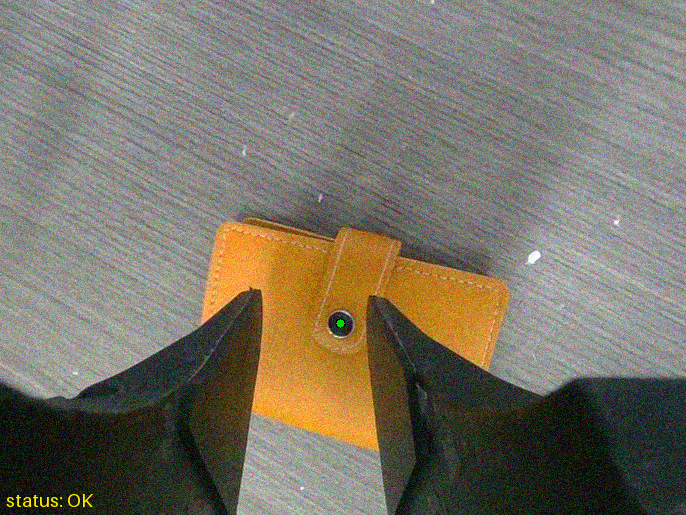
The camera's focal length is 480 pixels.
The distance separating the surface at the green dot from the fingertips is 2.0 centimeters.
